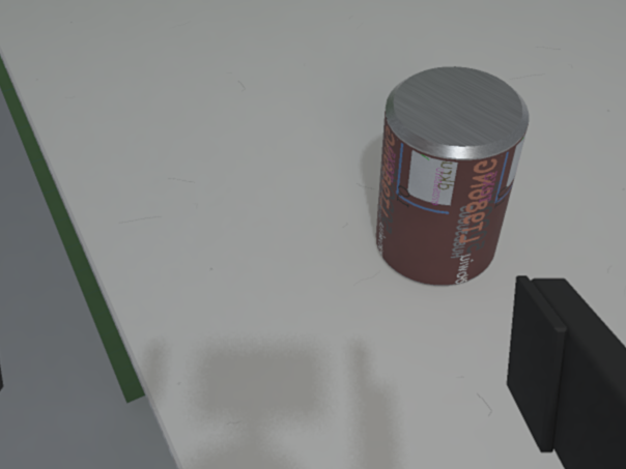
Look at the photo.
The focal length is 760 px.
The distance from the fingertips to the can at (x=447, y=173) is 265 mm.
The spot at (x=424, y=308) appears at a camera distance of 444 mm.
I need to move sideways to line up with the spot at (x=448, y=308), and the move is 94 mm to the right.
